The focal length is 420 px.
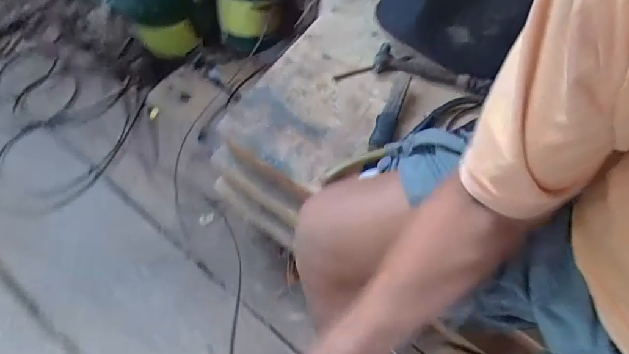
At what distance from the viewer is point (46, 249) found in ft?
2.718

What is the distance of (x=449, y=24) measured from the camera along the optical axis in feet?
1.927

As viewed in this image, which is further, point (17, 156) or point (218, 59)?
point (218, 59)

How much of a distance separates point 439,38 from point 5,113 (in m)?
1.037

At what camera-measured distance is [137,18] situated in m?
1.030

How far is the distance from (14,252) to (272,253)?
0.502 m

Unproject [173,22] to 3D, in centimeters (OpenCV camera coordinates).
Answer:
(-36.3, -39.6, 107.0)

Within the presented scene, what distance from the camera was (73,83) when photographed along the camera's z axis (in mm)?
1057

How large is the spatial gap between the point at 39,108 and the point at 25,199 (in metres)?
0.274

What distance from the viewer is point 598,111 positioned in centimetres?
24.6

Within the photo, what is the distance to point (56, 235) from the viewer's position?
2.770 feet

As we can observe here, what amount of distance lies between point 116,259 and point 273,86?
0.498 meters

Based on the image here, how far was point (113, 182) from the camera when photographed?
913 mm

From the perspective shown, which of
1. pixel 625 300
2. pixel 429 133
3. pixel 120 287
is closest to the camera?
pixel 625 300

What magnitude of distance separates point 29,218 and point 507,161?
907 millimetres

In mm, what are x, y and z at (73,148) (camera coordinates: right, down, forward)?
(-563, -68, 974)

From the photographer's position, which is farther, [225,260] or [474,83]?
[225,260]

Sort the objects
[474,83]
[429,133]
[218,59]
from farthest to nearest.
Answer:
[218,59], [474,83], [429,133]

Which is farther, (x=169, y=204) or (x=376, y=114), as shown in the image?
(x=169, y=204)

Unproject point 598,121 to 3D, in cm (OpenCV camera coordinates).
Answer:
(17.3, -3.4, 25.4)

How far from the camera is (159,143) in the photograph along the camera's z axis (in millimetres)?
975

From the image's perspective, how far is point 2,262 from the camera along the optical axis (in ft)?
2.655

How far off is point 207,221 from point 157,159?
209mm
